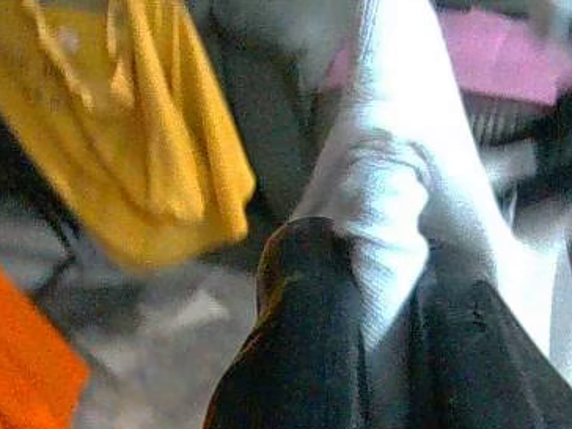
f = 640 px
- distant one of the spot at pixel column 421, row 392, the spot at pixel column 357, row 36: spot at pixel column 357, row 36
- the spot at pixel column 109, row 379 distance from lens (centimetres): 116.2
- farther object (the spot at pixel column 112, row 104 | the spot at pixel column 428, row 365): spot at pixel column 112, row 104
